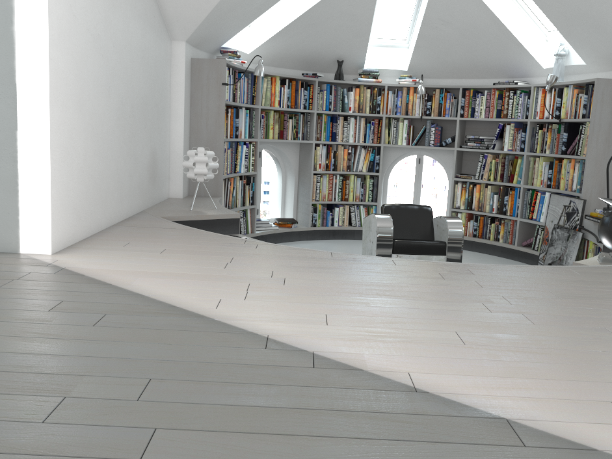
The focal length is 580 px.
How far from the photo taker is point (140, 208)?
4.59 m

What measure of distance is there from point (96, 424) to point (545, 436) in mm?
1070

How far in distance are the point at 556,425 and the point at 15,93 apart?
9.08 ft

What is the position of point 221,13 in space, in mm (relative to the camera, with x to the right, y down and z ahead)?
(-753, -1927, 5087)

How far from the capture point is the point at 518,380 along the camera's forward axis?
67.9 inches

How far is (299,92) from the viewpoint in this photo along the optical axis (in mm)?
7085

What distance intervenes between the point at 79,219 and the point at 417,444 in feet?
8.55

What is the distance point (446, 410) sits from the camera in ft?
4.96

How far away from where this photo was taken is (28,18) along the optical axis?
2.80 meters

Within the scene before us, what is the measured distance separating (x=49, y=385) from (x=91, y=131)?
2.26 metres

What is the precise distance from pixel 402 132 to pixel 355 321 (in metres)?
5.91

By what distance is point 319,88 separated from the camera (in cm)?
724

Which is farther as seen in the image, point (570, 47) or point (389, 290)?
point (570, 47)

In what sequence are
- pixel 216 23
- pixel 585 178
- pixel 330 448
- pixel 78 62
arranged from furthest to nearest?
pixel 585 178 > pixel 216 23 > pixel 78 62 > pixel 330 448

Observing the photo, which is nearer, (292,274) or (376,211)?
(292,274)

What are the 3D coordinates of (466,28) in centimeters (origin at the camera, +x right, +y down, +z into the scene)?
(185, -232, 661)

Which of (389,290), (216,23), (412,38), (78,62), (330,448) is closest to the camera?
(330,448)

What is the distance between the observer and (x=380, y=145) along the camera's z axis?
7.50 m

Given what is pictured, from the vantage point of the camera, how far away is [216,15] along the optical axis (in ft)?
16.7

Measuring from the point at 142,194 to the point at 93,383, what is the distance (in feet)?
10.7

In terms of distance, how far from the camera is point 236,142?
6280mm

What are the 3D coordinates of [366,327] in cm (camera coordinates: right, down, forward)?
(22, 36, 212)

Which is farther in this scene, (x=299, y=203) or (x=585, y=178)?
(x=299, y=203)
